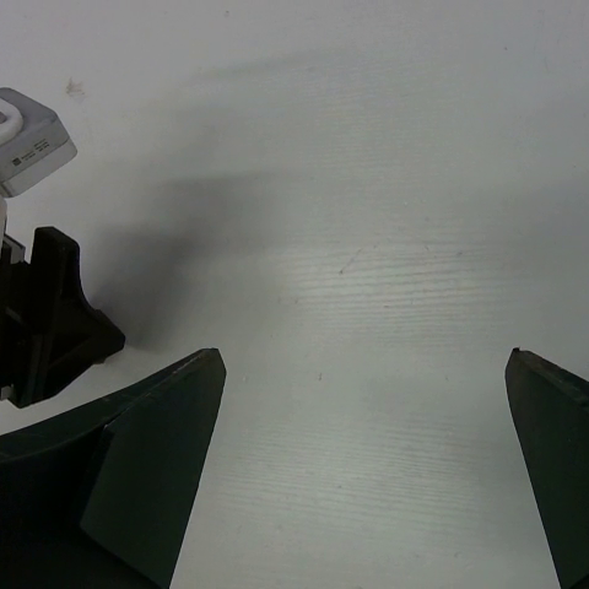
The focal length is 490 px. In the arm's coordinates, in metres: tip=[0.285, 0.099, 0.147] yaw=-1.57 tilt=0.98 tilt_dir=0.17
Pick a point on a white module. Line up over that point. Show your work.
White module: at (16, 130)
Spot straight below the gripper: (426, 350)
Offset right in the image ≈ -0.158 m
Offset up in the image ≈ 0.098 m
Image right, in the arm's axes = (cos(yaw), sin(yaw)) = (cos(-1.57), sin(-1.57)) = (0.001, -1.000)
Image up, in the arm's axes = (-sin(yaw), cos(yaw)) = (1.000, 0.001)
Move = offset right × image right + offset up × image up = -0.158 × (0.001, -1.000) + 0.098 × (1.000, 0.001) = (0.098, 0.158) m
Target = tip + move = (0.285, 0.099) + (0.098, 0.158) = (0.383, 0.257) m
Length of the move = √(0.098² + 0.158²) = 0.186 m
Already lined up (within 0.02 m)? 0.186 ≥ 0.02, so no
